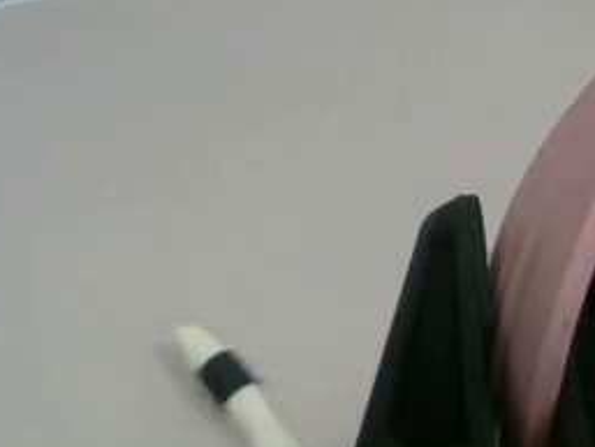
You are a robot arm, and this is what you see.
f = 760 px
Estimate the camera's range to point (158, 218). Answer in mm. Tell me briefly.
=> Point (158, 218) is at a depth of 519 mm.
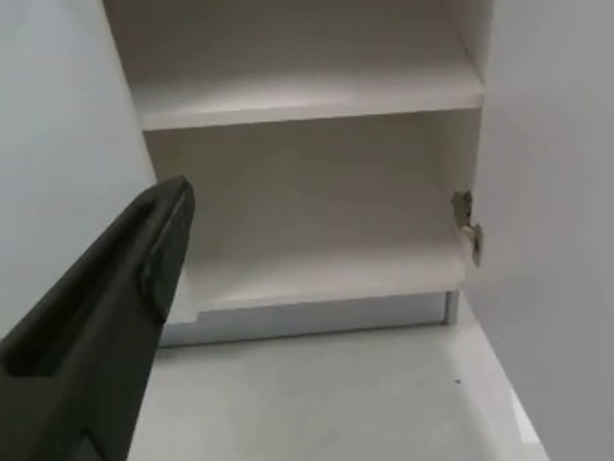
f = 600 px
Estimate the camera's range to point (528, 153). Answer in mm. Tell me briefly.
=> Point (528, 153) is at a depth of 539 mm.
